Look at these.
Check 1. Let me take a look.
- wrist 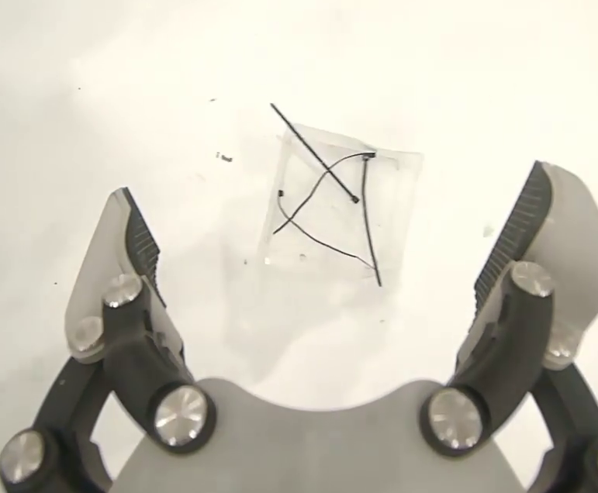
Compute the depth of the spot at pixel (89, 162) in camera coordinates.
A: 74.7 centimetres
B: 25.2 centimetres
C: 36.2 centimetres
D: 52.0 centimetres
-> B: 25.2 centimetres
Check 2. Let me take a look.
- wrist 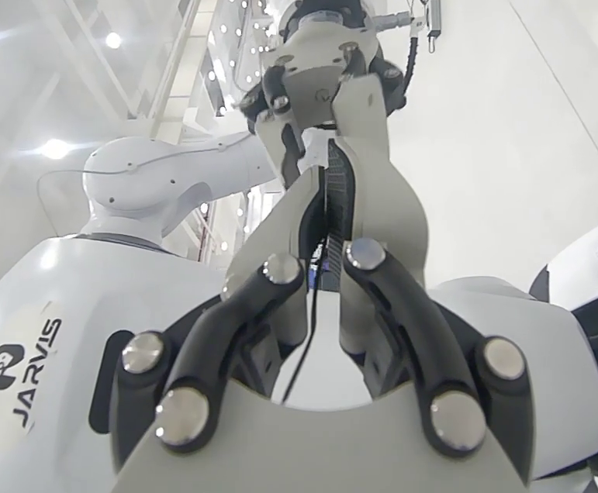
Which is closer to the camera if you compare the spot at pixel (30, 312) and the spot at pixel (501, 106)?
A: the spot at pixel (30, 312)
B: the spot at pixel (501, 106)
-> A: the spot at pixel (30, 312)
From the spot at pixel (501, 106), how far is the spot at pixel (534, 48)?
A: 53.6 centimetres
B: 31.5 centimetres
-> B: 31.5 centimetres
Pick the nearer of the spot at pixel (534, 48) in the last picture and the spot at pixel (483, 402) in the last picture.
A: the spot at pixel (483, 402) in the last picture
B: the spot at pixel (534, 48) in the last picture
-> A: the spot at pixel (483, 402) in the last picture
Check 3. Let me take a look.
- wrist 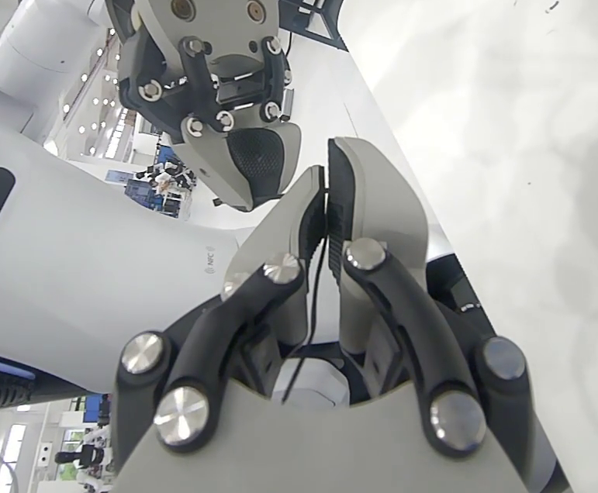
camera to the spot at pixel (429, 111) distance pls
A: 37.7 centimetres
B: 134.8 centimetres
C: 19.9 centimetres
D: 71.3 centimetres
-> A: 37.7 centimetres
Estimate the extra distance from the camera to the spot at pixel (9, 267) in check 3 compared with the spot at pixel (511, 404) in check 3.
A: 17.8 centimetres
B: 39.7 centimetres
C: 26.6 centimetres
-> C: 26.6 centimetres
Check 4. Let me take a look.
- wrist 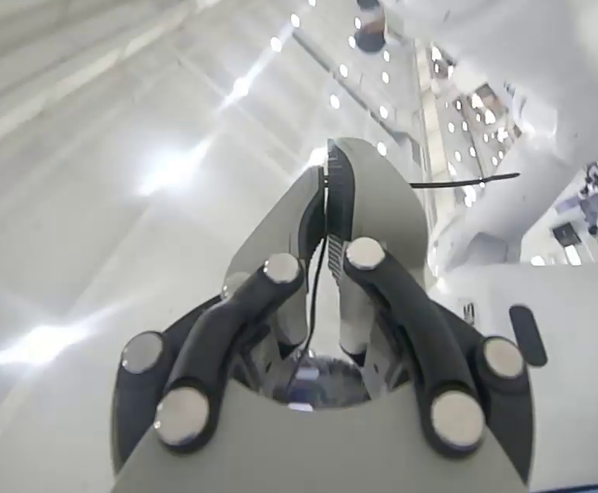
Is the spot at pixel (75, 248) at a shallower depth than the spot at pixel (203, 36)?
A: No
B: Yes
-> B: Yes
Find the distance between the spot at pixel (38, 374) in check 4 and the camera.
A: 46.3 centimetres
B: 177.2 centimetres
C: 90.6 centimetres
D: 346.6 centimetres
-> D: 346.6 centimetres
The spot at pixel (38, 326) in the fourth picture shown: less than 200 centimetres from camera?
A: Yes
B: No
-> B: No
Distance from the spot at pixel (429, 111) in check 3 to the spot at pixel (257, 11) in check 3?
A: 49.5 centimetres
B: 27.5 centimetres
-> B: 27.5 centimetres
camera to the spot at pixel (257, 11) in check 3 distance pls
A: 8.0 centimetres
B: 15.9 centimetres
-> B: 15.9 centimetres
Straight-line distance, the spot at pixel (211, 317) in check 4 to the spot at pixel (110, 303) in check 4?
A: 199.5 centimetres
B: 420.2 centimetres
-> B: 420.2 centimetres
